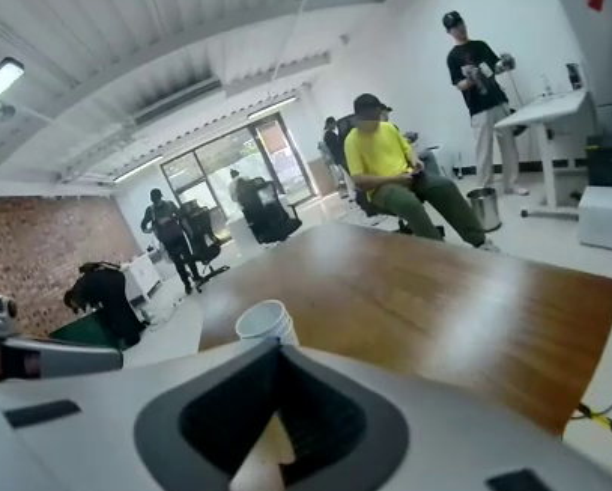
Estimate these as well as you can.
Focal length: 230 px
**Is the separation between the spot at pixel (x=242, y=155) and the camera under 2 meters? Write 1 for yes and 0 for no.**
0

**For this image, determine the depth of the spot at pixel (x=154, y=326). In m, please. Use a full sentence.**
The camera sees the spot at pixel (x=154, y=326) at a depth of 2.56 meters.

**Please compute the straight-line distance between the spot at pixel (x=137, y=172) and the spot at pixel (x=118, y=223). In m, please. Use a full sentence.**
The distance from the spot at pixel (x=137, y=172) to the spot at pixel (x=118, y=223) is 1.30 meters.

**I'd like the distance from the camera to the spot at pixel (x=118, y=223). In m, please. Use a full sentence.**
The range from the camera to the spot at pixel (x=118, y=223) is 4.09 meters.

**Depth of the spot at pixel (x=256, y=33) from the viewer in m? Use a full sentence.**
The spot at pixel (x=256, y=33) is at a depth of 2.20 meters.

**Report the depth value at the spot at pixel (x=137, y=172). In m, please. Use a full sentence.**
Looking through the camera, the spot at pixel (x=137, y=172) is about 4.30 meters away.

**Find the depth of the spot at pixel (x=127, y=173). In m, please. Use a full sentence.**
The spot at pixel (x=127, y=173) appears at a camera distance of 3.71 meters.

**What distance is the spot at pixel (x=220, y=207) from the camera at in m? Use a full sentence.**
The spot at pixel (x=220, y=207) is at a depth of 4.97 meters.

